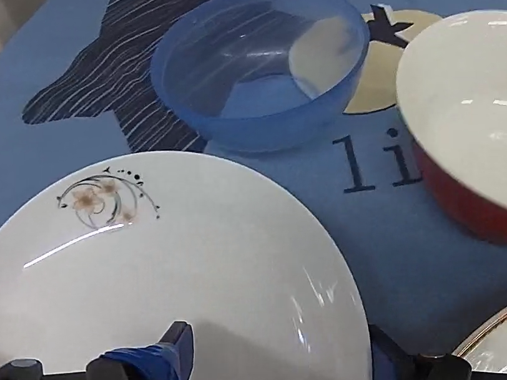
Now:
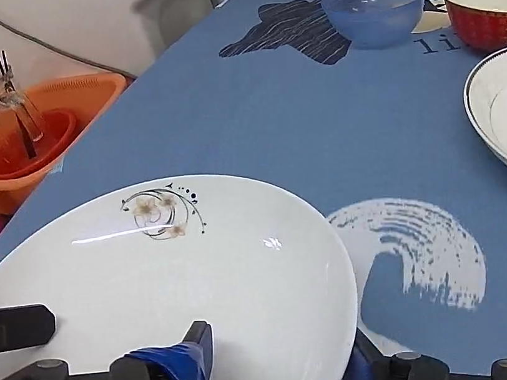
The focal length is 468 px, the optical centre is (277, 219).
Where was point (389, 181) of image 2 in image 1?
out of view
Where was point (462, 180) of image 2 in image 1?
out of view
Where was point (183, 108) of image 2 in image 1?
out of view
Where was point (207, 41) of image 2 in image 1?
[25, 66]
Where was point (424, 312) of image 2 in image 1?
out of view
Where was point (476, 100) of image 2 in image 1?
out of view
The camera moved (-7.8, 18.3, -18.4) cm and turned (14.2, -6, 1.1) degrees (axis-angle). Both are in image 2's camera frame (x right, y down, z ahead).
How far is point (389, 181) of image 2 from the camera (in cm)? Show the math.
Match in image 1: out of view, so can't triangulate
Depth ≈ 28.4 cm
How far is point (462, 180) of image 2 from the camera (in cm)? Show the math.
Match in image 1: out of view, so can't triangulate
Depth ≈ 26.8 cm
